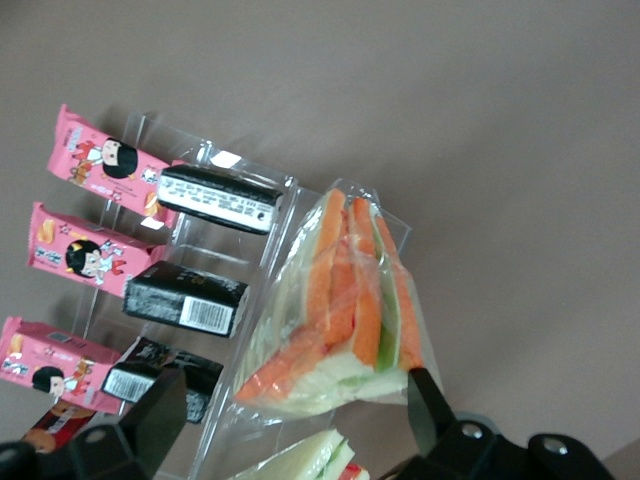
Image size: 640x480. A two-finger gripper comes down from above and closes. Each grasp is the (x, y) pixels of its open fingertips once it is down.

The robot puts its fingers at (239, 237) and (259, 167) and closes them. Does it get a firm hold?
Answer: Yes

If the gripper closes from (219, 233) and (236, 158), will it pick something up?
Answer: Yes

